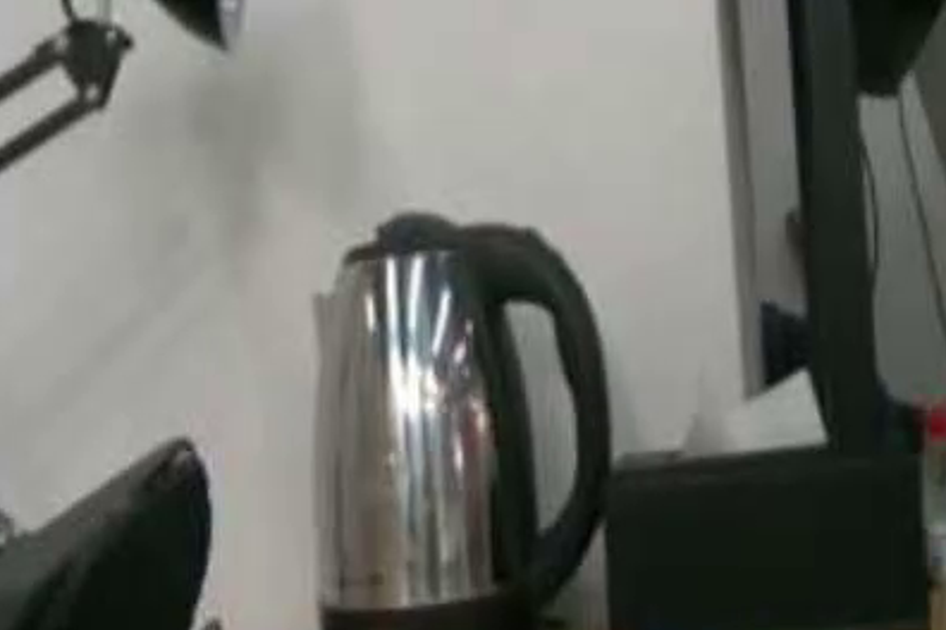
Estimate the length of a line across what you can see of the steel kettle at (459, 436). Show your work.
Actual size ≈ 19.7 cm
Opposite edges: (316, 436), (610, 436)
Size in pixels = 610 - 316 = 294 px
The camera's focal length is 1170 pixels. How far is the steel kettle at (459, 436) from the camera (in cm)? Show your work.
Depth = focal length * actual size / size in pixels = 1170 * 19.7 / 294 = 78.4 cm
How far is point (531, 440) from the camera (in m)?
0.809
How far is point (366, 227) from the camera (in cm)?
92.2
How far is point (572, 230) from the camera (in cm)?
89.5
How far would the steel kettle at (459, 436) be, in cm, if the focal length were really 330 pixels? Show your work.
Depth = focal length * actual size / size in pixels = 330 * 19.7 / 294 = 22.1 cm
